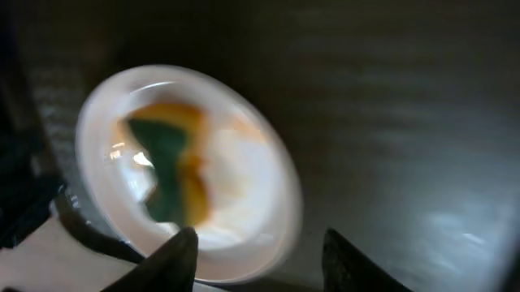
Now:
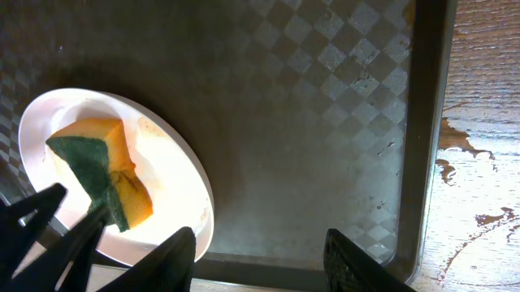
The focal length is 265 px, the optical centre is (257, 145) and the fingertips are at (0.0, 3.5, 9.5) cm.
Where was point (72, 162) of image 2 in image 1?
[150, 149]
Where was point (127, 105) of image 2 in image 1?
[228, 99]
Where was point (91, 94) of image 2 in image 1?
[187, 78]
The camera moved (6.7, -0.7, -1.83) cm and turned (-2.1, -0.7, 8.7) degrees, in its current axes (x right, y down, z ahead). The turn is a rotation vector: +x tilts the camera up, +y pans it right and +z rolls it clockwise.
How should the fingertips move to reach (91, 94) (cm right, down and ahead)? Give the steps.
In image 1: (187, 78)
Lens distortion: small
With the camera's turn undone = (187, 78) rotated by (2.1, 0.7, -8.7) degrees = (180, 79)
Shift in x = 180 - 91 = 89 px
Pixels from centre = 180 - 257 = -77 px
Depth = (focal length * move right - pixels from centre * move ahead) / shift = (265 * 6.7 - (-77) * (-1.83)) / 89 = (1775.5 - 140.91) / 89 = 1634.59 / 89 = 18.4 cm
Right of the camera: about -11.7 cm
Down from the camera: about -3.6 cm
From the fingertips = (right, down, depth) - fingertips = (-11.7, -3.6, 18.4) - (0.0, 3.5, 9.5) = (-11.7, -7.1, 8.9) cm
If I closed now, would that point be between the fingertips? no
